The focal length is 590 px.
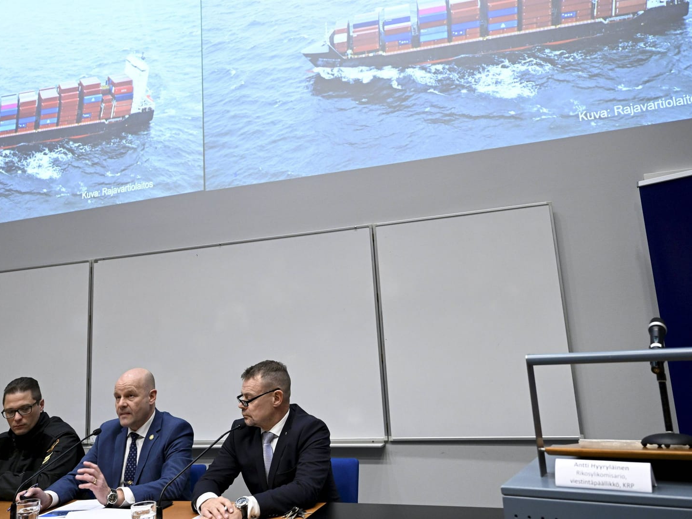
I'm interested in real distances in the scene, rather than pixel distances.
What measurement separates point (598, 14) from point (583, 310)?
157cm

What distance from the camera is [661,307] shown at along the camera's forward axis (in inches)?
105

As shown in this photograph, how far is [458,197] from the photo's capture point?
10.7ft

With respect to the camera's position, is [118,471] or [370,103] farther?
[370,103]

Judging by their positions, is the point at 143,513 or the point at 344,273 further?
the point at 344,273

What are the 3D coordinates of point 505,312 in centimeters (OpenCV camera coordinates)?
(82, 27, 301)

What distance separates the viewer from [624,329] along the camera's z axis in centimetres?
286

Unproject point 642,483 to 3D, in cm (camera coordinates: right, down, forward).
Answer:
(55, 41, 109)

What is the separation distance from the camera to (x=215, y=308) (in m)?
3.53

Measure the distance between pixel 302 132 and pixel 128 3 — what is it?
1770mm

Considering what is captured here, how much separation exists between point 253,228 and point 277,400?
1494 millimetres

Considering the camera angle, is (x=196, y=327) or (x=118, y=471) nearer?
(x=118, y=471)

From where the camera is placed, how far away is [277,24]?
3.81 m

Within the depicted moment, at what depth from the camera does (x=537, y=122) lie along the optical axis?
3.20 meters

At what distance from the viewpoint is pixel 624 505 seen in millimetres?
1082

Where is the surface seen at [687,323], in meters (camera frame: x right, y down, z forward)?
(1.51, 0.28, 2.62)

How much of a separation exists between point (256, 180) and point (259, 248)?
448 millimetres

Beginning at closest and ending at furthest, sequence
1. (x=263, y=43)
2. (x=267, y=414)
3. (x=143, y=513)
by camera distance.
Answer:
1. (x=143, y=513)
2. (x=267, y=414)
3. (x=263, y=43)

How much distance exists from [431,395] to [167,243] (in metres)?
1.93

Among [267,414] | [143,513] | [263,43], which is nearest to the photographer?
[143,513]

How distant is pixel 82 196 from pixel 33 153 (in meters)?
0.58

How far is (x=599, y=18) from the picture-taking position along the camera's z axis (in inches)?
123

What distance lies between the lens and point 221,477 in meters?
2.28
